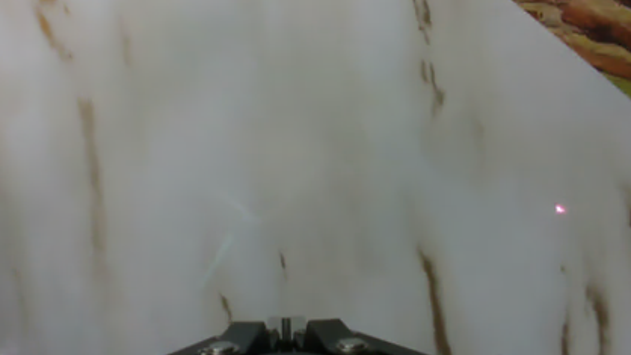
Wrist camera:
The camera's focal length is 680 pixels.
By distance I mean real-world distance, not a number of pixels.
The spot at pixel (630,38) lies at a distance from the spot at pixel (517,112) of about 0.062 metres.
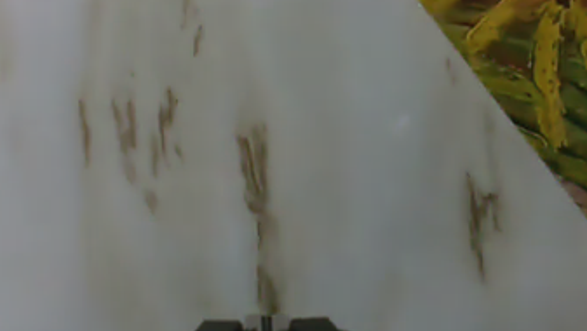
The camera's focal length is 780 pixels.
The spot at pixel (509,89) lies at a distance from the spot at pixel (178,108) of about 0.140 metres.
